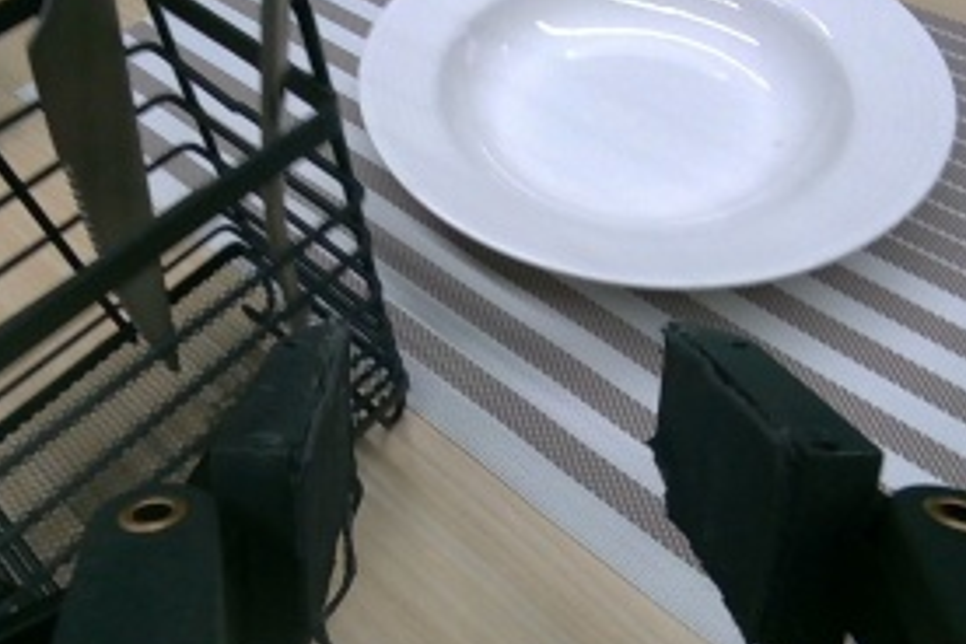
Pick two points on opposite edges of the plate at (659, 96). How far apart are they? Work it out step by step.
Real size: about 20.4 cm
Edge pixels: (362, 101), (953, 101)
Size in pixels = 953 - 362 = 591 px
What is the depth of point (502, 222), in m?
0.244
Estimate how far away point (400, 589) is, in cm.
21.2
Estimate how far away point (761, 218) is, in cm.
24.7
